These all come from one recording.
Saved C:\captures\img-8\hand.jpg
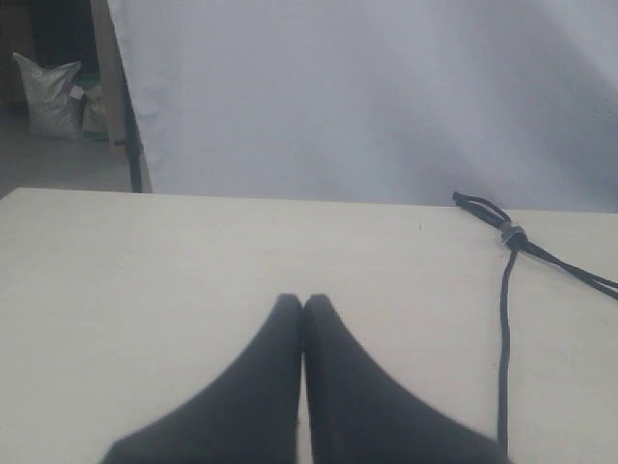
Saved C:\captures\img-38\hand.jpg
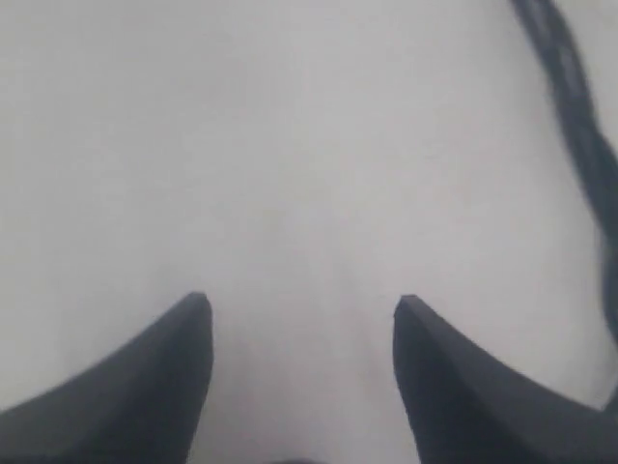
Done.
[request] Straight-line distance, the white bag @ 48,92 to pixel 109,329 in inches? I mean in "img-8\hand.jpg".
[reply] The distance is about 82.0 in.
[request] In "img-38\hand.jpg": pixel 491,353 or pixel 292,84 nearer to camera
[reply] Pixel 491,353 is closer to the camera.
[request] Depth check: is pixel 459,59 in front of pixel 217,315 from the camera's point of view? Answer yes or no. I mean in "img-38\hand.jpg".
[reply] no
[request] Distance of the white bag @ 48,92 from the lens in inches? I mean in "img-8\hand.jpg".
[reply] I'd say 84.2 in.
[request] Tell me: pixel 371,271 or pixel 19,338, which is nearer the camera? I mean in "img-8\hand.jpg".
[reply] Pixel 19,338 is in front.
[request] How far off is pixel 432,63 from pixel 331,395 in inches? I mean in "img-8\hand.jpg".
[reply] Close to 26.0 in.
